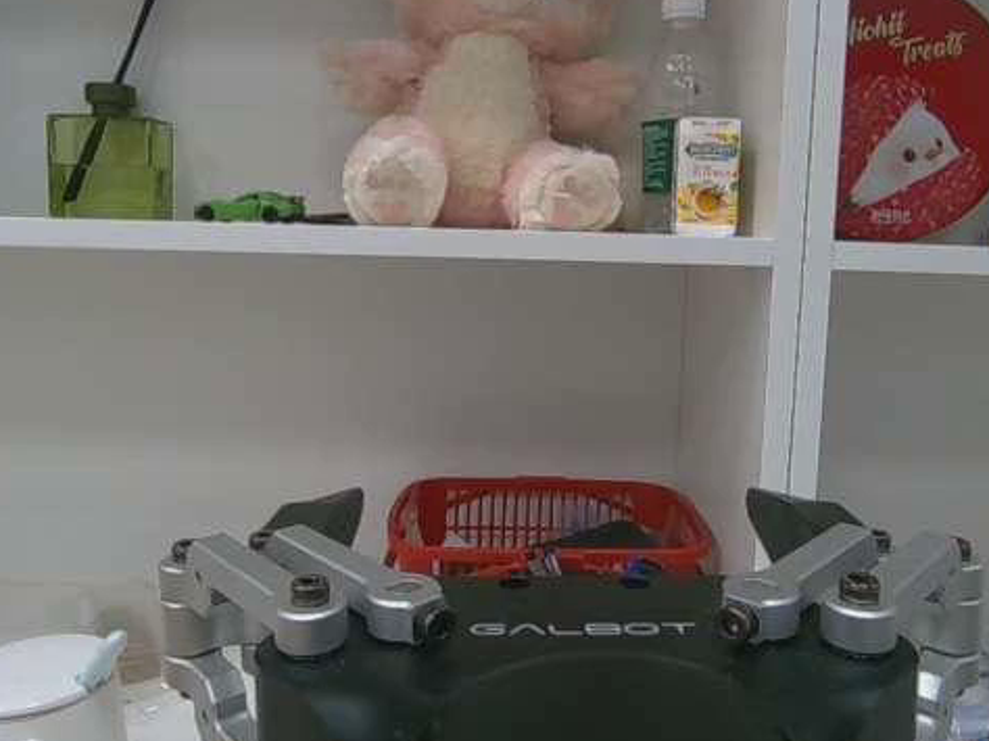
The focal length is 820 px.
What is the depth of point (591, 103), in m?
0.642
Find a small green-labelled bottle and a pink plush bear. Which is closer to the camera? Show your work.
Small green-labelled bottle: pixel (124, 180), depth ≈ 70.3 cm
Pink plush bear: pixel (503, 11), depth ≈ 62.8 cm
Comparison: 62.8 < 70.3
Closer to the camera: pink plush bear
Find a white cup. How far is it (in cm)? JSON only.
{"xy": [36, 733], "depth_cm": 41.9}
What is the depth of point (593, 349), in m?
0.766
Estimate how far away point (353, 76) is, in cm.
62.8
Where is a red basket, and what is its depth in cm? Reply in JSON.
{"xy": [453, 524], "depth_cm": 75.8}
